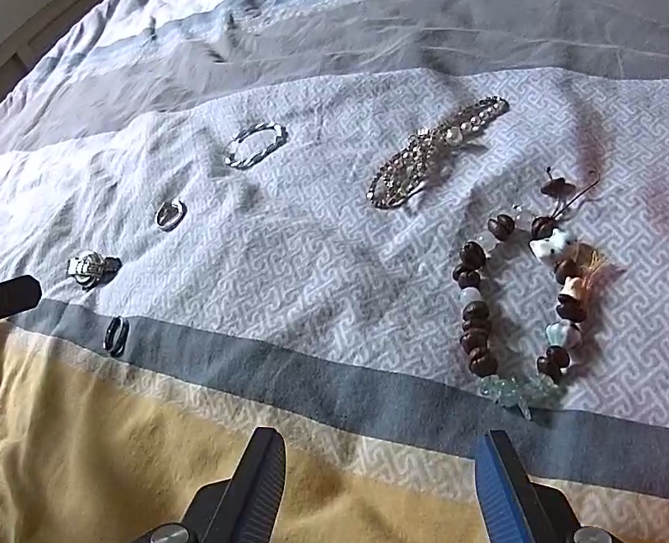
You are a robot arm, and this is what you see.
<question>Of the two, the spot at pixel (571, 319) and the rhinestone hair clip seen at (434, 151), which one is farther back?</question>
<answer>The rhinestone hair clip seen at (434, 151) is farther.</answer>
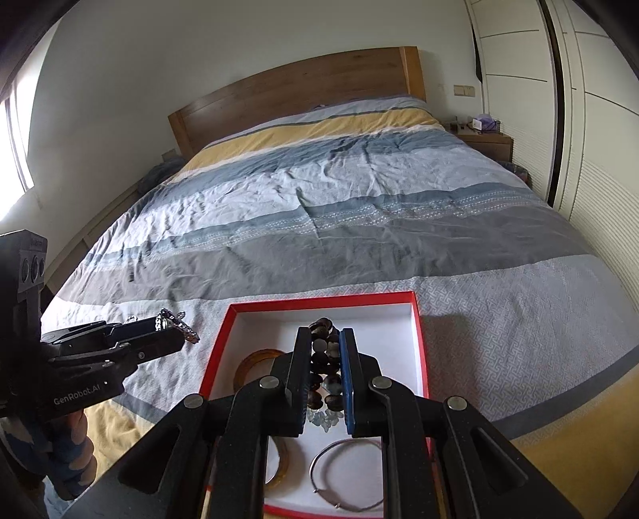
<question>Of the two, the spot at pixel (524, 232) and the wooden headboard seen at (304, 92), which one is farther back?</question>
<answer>The wooden headboard seen at (304, 92) is farther.</answer>
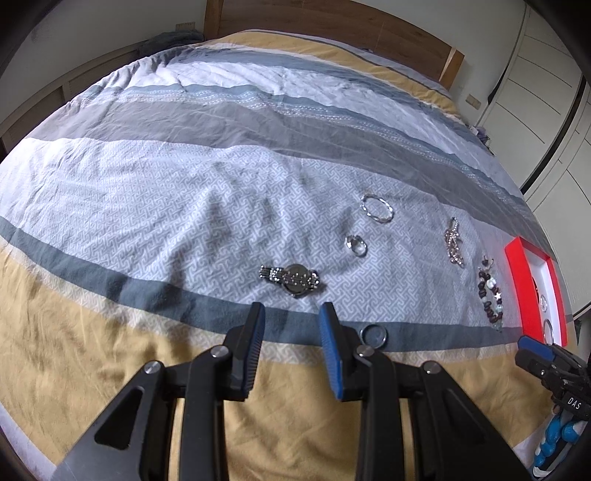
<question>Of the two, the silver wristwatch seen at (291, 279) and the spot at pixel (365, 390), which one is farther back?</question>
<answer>The silver wristwatch seen at (291, 279) is farther.</answer>
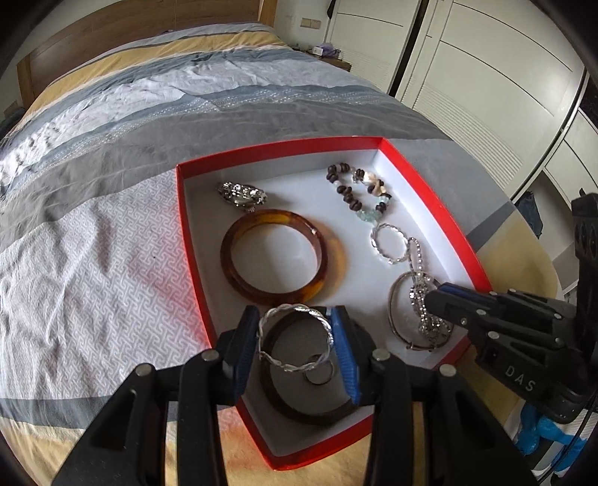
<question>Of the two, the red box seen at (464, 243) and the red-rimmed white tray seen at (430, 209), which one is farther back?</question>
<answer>The red-rimmed white tray is farther.</answer>
